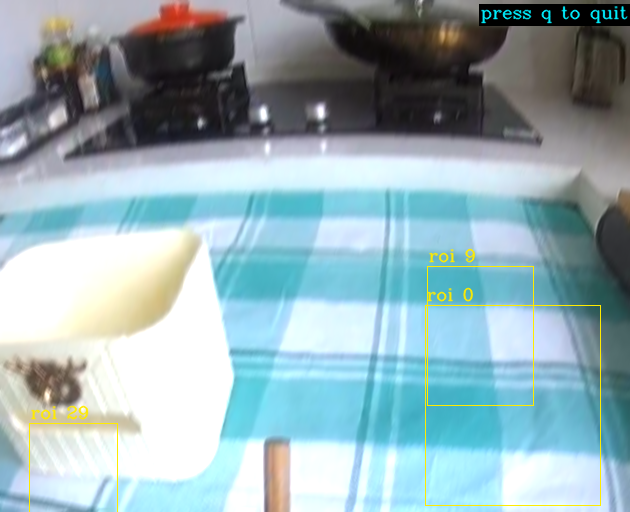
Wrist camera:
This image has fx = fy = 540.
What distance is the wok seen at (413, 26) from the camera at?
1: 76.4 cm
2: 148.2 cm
1

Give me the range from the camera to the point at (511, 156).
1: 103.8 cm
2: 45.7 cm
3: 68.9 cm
3

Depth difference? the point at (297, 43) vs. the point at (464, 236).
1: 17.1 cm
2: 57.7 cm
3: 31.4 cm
2

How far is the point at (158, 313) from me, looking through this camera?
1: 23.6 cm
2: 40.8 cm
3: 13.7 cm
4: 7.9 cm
2

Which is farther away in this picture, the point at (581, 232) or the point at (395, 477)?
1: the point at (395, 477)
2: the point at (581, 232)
2

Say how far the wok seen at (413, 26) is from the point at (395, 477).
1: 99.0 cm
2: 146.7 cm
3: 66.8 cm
3

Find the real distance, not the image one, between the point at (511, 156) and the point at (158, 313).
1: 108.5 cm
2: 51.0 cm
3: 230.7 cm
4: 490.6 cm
2

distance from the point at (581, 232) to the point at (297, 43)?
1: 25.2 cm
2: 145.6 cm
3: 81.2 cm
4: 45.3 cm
3

